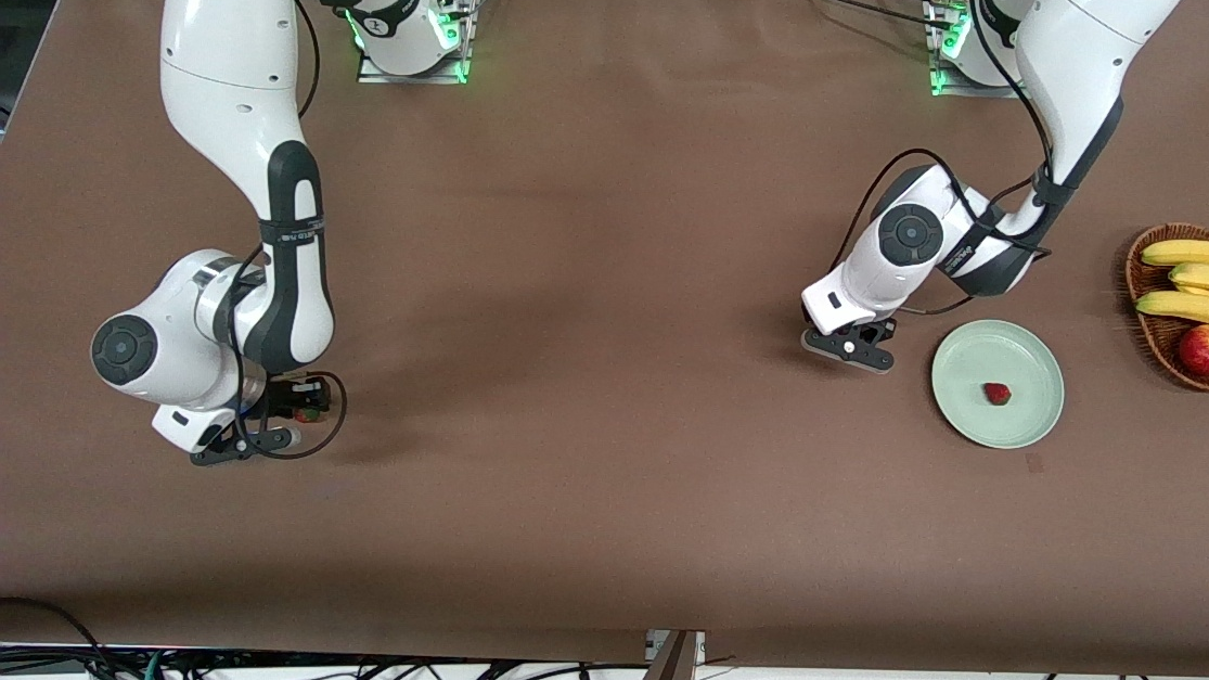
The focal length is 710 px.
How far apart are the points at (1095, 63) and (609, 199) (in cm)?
73.4
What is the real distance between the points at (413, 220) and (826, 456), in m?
0.763
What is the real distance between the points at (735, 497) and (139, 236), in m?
1.057
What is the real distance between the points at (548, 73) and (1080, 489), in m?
1.096
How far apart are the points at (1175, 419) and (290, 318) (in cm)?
120.2
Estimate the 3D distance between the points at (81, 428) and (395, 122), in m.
0.669
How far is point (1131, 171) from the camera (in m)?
1.193
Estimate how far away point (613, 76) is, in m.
1.249
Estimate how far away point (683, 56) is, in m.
1.254
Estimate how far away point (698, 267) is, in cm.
114.0
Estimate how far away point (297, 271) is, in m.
0.745
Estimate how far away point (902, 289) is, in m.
0.784
